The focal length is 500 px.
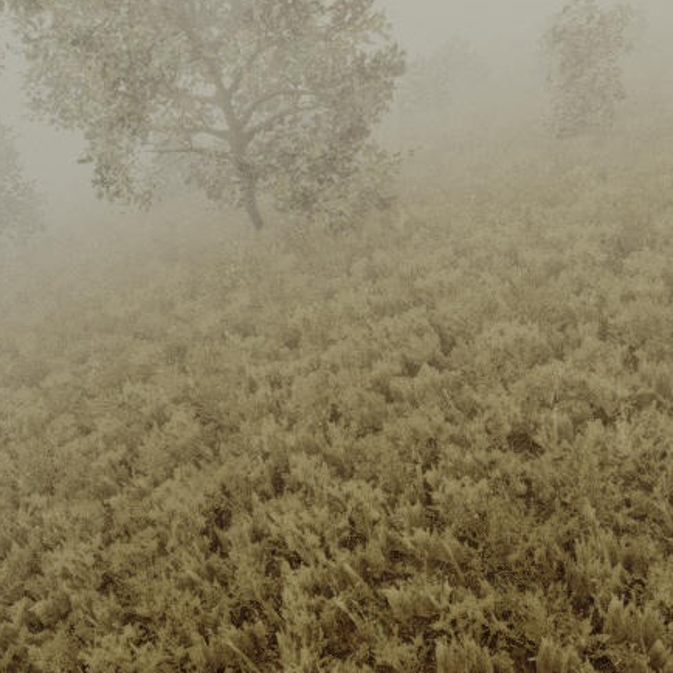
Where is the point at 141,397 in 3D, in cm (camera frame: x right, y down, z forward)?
(-294, 90, 725)

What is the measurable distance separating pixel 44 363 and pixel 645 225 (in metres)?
10.7

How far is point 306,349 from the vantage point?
7.21m

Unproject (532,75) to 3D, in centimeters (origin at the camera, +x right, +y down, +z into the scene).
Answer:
(834, -1133, 2154)

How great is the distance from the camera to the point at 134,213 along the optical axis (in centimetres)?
2345

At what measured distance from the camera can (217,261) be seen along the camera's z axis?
12583 millimetres

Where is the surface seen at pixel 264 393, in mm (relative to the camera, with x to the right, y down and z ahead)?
(-971, 716, 6502)

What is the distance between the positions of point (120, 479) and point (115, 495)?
7.0 inches

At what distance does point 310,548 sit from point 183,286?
27.4ft

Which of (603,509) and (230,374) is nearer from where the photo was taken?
(603,509)

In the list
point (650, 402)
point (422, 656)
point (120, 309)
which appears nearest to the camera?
point (422, 656)

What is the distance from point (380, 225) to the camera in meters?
11.5

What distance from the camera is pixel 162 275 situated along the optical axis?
12.4m

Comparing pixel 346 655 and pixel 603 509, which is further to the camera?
pixel 603 509

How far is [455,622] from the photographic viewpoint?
389 centimetres

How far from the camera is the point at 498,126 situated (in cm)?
1637

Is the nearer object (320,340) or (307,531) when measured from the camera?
(307,531)

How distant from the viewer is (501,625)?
3.34 m

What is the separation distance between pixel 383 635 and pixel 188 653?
1.52 metres

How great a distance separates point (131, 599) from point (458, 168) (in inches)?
479

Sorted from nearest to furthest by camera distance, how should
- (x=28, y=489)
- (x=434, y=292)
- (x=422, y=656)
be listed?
(x=422, y=656)
(x=28, y=489)
(x=434, y=292)

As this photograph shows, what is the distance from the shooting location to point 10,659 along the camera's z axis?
389cm

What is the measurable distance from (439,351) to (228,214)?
11.0 metres
